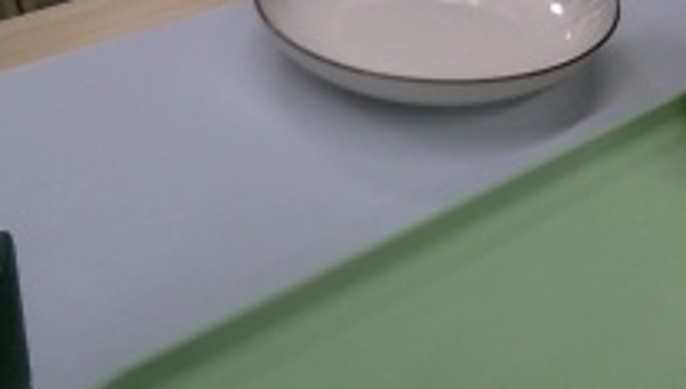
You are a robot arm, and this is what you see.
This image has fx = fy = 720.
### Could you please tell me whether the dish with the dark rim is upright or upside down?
It is upright, with its open side facing up.

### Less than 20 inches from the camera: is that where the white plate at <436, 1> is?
yep

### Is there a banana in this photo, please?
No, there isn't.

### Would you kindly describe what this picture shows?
A shallow white dish with a dark rim sits on a grey-blue surface, with a green tray-like object in the foreground and a dark object at the left edge.

